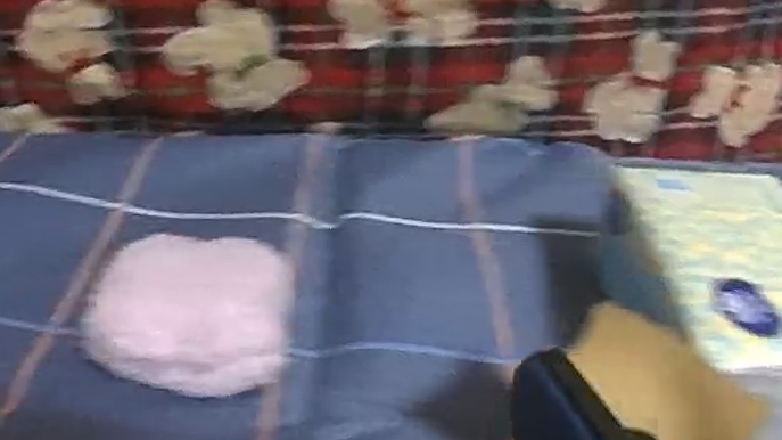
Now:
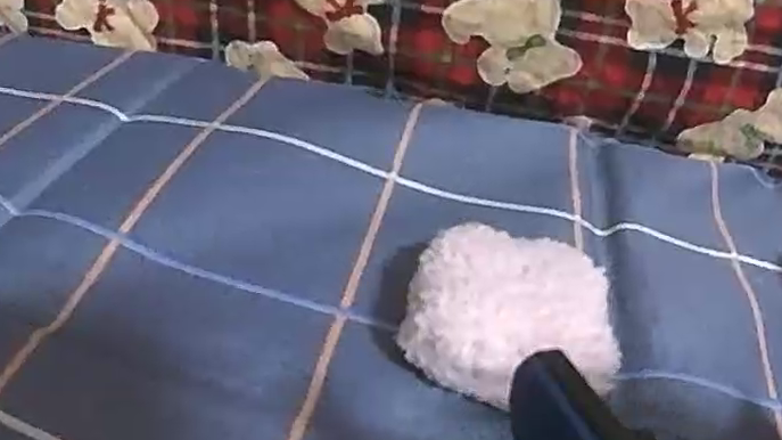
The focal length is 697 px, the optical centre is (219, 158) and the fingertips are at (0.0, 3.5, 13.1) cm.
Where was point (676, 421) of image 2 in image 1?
[376, 387]
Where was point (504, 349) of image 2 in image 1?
[161, 338]
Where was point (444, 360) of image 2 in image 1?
[113, 354]
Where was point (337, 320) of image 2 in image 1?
[46, 335]
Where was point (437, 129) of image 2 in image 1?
[171, 158]
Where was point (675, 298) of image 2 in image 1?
[396, 274]
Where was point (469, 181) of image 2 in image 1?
[194, 200]
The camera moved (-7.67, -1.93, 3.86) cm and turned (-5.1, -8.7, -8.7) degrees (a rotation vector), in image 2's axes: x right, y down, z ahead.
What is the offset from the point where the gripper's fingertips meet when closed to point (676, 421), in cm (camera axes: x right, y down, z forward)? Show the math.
Same point in image 1: (376, 387)
Lens distortion: too large to triangulate
Depth by eye ≈ 18.7 cm
Right of the camera ≈ 15.5 cm
Down from the camera ≈ 8.9 cm
From the fingertips = (right, down, depth) - fingertips = (15.5, 8.9, 18.7) - (0.0, 3.5, 13.1) = (15.5, 5.4, 5.6) cm
Between the fingers? no
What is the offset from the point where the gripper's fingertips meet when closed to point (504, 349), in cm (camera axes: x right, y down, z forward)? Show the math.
Same point in image 1: (161, 338)
Lens distortion: too large to triangulate
Depth by eye ≈ 18.9 cm
Right of the camera ≈ 8.5 cm
Down from the camera ≈ 5.7 cm
From the fingertips = (right, down, depth) - fingertips = (8.5, 5.7, 18.9) - (0.0, 3.5, 13.1) = (8.5, 2.2, 5.8) cm
Between the fingers? no
